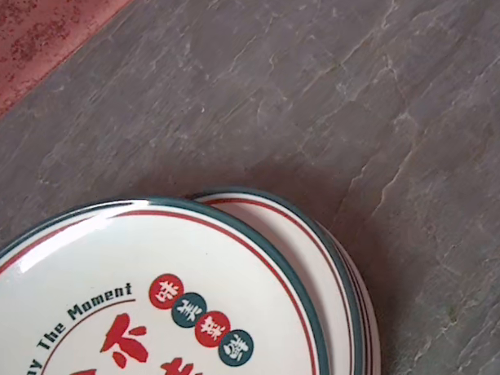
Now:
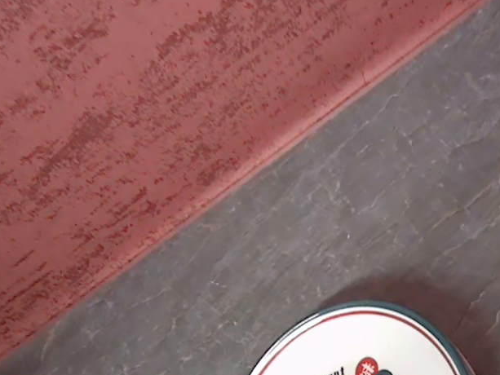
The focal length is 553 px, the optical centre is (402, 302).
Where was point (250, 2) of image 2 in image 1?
out of view
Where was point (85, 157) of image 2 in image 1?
out of view
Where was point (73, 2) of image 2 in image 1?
out of view
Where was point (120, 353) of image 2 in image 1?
out of view
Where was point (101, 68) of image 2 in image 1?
out of view
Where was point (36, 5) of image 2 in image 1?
out of view
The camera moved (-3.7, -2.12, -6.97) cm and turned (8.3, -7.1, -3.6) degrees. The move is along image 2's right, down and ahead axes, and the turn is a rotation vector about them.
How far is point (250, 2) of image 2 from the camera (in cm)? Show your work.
Same point in image 1: out of view, so can't triangulate
Depth ≈ 48.7 cm
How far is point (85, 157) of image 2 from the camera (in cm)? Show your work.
Same point in image 1: out of view, so can't triangulate
Depth ≈ 54.2 cm
